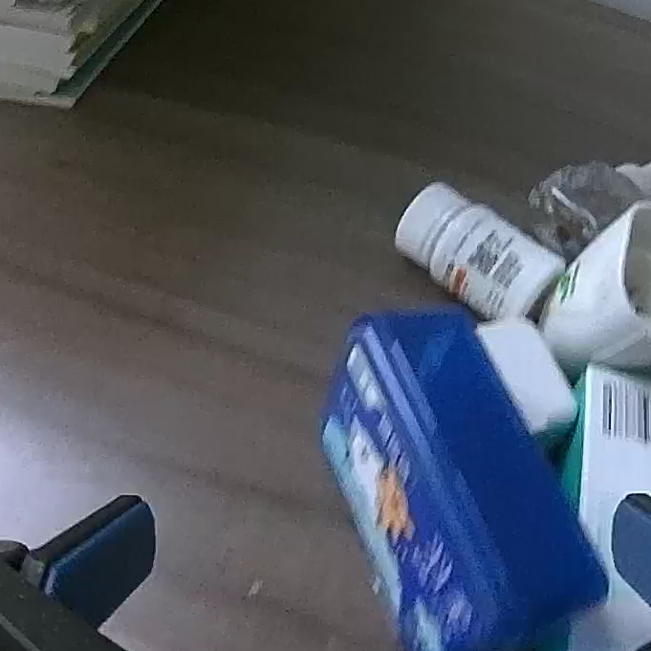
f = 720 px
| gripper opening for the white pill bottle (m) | 0.034 |
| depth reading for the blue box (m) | 0.157 |
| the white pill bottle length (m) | 0.060 |
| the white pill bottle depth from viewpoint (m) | 0.250 |
